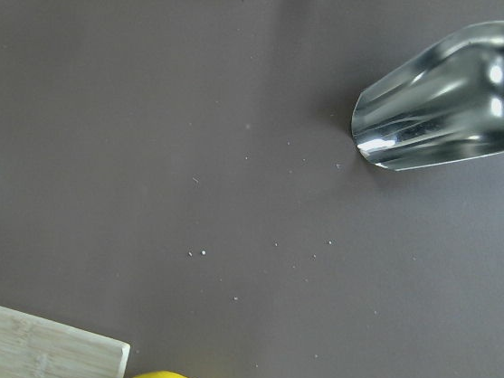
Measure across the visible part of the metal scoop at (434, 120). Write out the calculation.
True span: about 8.7 cm
Opposite edges: (423, 51), (442, 163)
Apparent span = sqrt((442 - 423)^2 + (163 - 51)^2) = 114 px
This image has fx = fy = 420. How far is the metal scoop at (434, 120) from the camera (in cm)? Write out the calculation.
Distance = focal length * true span / apparent span = 420 * 8.7 / 114 = 32.1 cm
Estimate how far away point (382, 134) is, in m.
0.335
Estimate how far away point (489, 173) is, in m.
0.338
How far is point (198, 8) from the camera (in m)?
0.385
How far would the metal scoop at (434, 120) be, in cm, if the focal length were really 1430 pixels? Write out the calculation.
Distance = focal length * true span / apparent span = 1430 * 8.7 / 114 = 109.1 cm
